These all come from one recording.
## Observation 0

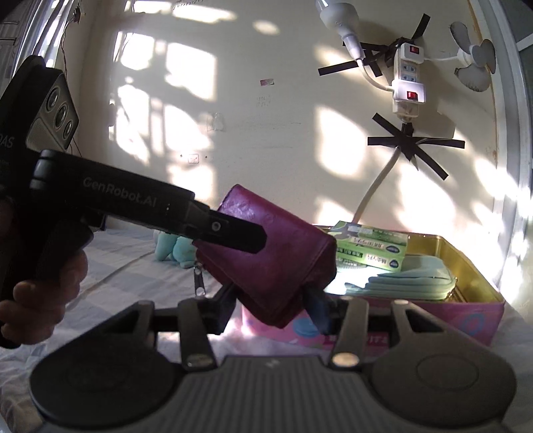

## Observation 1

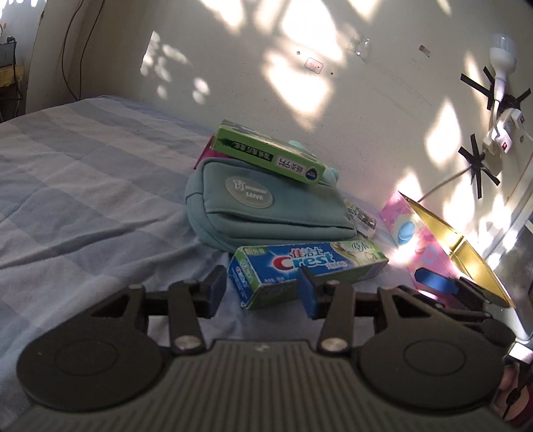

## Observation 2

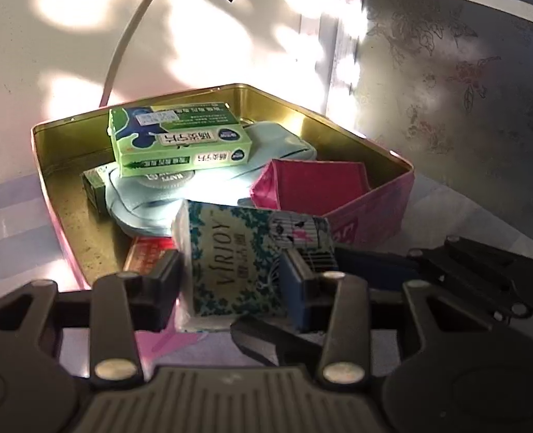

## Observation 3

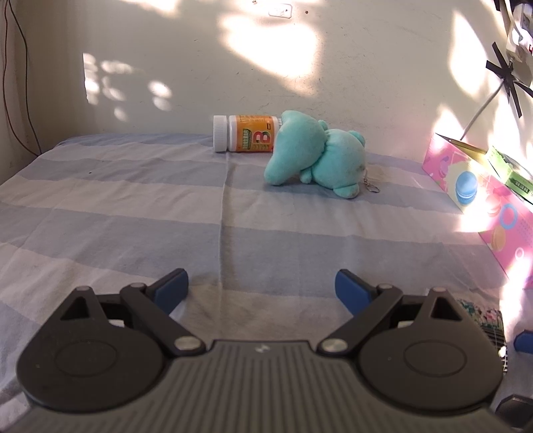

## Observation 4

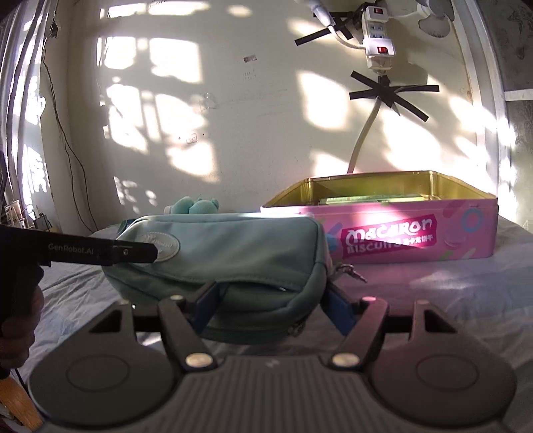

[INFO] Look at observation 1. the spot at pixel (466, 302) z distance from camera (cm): 20.0
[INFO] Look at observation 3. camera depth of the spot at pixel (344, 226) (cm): 21.8
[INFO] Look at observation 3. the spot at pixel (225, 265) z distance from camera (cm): 17.3
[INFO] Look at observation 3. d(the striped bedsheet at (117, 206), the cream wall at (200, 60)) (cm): 26.7
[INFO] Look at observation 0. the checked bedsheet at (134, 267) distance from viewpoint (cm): 45.8
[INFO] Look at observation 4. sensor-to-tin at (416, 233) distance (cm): 24.7
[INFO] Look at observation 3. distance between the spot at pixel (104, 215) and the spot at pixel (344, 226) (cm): 22.5
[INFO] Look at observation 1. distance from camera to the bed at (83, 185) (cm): 21.0
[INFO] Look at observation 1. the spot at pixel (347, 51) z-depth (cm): 40.5
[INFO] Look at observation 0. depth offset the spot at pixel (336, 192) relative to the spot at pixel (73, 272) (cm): 42.6
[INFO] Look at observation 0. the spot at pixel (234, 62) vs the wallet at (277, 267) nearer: wallet at (277, 267)
